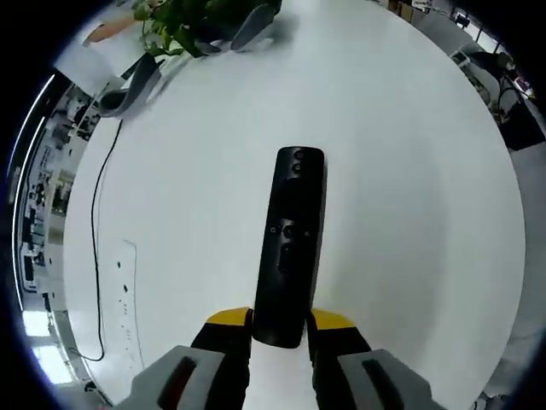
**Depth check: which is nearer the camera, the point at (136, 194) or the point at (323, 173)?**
The point at (323, 173).

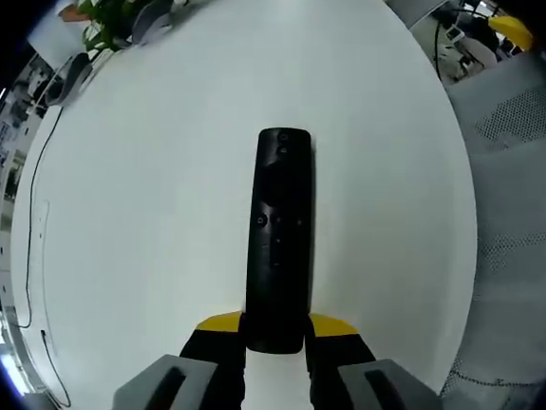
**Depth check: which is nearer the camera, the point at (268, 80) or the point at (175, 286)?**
The point at (175, 286).

